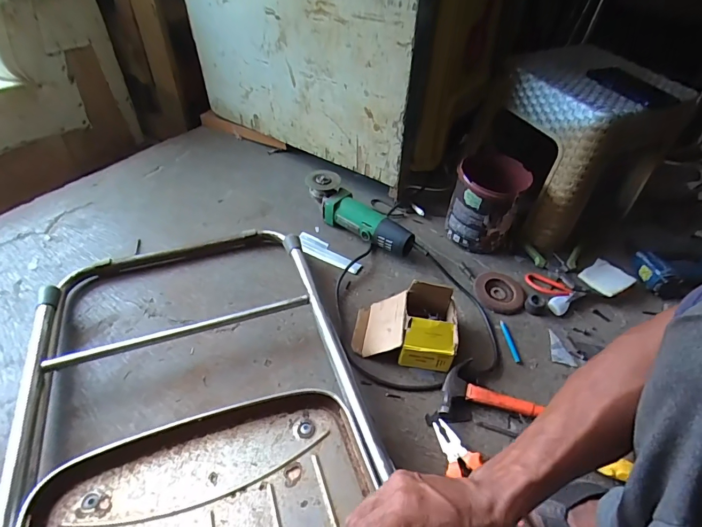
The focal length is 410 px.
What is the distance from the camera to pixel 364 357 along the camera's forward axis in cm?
65.4

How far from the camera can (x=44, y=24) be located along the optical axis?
0.924 m

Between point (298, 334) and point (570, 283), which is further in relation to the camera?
point (570, 283)

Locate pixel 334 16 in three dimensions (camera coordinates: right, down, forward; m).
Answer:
(-0.029, -0.429, 0.708)

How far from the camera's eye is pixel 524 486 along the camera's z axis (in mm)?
327

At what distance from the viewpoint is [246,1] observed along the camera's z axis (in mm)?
790

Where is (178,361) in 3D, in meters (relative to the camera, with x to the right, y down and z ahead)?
(-0.270, 0.152, 0.636)

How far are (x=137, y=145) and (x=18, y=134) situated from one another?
0.290 meters

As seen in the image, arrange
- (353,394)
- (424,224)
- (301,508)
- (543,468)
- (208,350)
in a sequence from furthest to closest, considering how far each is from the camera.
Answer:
(424,224) > (208,350) > (353,394) > (301,508) > (543,468)

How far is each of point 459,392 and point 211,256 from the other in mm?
507

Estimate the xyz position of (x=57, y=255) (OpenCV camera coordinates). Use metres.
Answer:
(-0.556, -0.016, 0.772)

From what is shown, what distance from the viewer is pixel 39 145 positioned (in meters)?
1.020

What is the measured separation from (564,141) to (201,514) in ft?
2.670

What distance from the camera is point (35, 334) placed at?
59.5cm

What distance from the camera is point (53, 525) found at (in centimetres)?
44.9

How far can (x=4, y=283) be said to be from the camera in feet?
2.354

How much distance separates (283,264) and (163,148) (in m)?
0.502

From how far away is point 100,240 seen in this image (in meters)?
0.809

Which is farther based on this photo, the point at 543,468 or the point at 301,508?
the point at 301,508

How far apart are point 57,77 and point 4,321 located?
0.645 metres

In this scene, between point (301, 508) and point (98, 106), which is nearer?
point (301, 508)

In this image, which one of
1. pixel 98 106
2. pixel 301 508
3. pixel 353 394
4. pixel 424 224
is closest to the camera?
pixel 301 508

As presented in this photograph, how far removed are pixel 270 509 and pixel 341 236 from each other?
0.528 meters
